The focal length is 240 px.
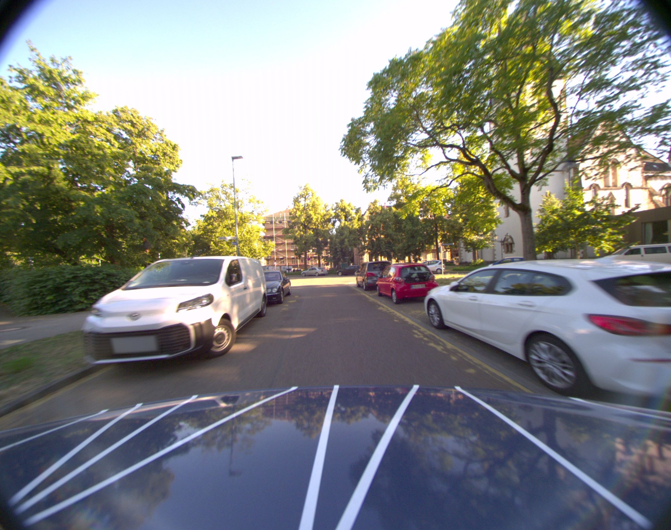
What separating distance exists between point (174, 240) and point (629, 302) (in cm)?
1979

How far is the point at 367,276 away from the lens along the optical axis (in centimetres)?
1269

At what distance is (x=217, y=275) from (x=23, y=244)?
58.0 ft

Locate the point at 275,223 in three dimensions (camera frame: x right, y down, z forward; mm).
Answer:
(-16918, -12013, 65037)

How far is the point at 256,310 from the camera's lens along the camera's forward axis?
260 inches

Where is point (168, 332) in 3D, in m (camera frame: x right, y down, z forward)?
(-2.41, 0.92, 3.37)

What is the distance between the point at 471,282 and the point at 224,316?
179 inches

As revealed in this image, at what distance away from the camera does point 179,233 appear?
591 inches

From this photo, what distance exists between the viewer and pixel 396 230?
51.4 m

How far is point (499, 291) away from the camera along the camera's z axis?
3.43 m

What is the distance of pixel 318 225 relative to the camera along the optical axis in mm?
45454

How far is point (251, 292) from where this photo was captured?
6.17 m

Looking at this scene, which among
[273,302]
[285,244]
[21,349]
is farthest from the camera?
[285,244]

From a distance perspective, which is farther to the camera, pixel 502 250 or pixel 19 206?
pixel 502 250

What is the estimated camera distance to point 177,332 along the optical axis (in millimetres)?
3432

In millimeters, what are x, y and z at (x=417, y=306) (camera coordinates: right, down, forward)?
(2944, 1421, 8584)

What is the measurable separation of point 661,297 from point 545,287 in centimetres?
84

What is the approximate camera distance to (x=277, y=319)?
760 centimetres

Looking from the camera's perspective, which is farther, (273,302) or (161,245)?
(161,245)

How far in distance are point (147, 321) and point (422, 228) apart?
32.7 meters

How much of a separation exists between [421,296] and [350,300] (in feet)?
11.9

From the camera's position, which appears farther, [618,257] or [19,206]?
[618,257]

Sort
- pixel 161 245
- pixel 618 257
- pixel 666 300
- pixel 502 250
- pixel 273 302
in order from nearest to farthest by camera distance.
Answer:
1. pixel 666 300
2. pixel 273 302
3. pixel 161 245
4. pixel 618 257
5. pixel 502 250
